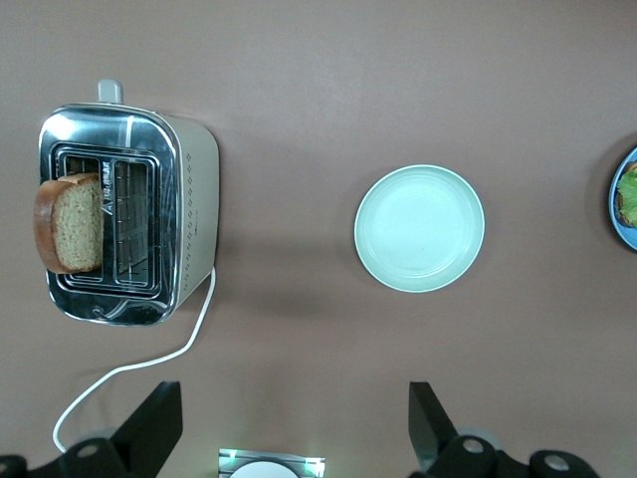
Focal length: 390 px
Prompt: Which border of the image, right or left, is farther from the silver toaster?
Response: Right

Prompt: Which half, bottom or top, does the silver toaster occupy after the frame is given a three-quarter turn clockwise?
Response: Bottom

